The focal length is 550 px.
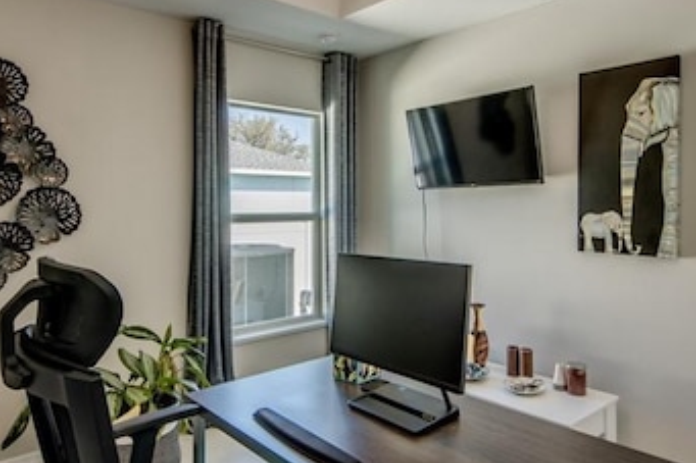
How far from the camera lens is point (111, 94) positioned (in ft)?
10.3

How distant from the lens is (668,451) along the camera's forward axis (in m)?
2.65

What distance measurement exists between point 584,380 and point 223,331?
82.1 inches

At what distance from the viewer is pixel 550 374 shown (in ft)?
10.2

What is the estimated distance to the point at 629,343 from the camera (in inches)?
109

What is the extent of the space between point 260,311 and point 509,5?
2574 mm

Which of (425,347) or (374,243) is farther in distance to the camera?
(374,243)

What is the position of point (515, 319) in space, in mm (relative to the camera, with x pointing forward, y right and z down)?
(3316, 1013, 531)

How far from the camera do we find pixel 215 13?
326cm

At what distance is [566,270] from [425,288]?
1725 mm

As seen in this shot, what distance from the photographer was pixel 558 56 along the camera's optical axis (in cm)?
306

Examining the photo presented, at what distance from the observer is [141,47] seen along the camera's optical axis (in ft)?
10.6

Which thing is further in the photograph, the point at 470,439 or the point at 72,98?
the point at 72,98

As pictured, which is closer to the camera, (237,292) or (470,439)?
(470,439)

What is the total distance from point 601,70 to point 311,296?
249cm

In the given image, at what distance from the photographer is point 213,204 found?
3408mm

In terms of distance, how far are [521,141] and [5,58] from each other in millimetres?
2709

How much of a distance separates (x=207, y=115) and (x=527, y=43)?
195cm

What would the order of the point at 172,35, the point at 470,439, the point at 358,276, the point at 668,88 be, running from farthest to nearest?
1. the point at 172,35
2. the point at 668,88
3. the point at 358,276
4. the point at 470,439

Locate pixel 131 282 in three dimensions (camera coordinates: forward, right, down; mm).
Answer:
(3236, -1254, 298)

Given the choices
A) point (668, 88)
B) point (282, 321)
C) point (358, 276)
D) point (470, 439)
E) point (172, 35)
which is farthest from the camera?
point (282, 321)

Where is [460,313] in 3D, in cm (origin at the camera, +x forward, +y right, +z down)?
(152, 31, 23)

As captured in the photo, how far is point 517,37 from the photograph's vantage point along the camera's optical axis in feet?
10.7
